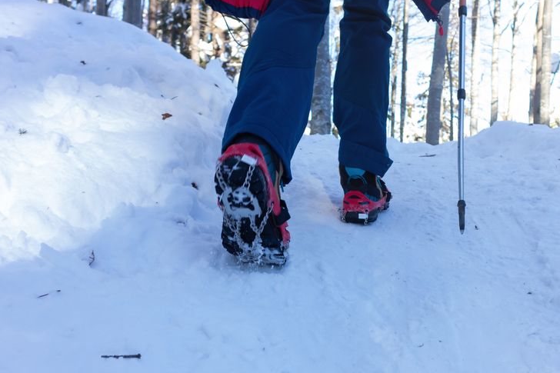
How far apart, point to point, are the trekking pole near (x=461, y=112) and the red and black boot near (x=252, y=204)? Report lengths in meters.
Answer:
0.85 m.
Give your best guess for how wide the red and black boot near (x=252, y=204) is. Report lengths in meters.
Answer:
0.13 m.
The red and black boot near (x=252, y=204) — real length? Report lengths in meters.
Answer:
0.26 m.
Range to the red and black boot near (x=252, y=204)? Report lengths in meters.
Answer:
1.29 m.
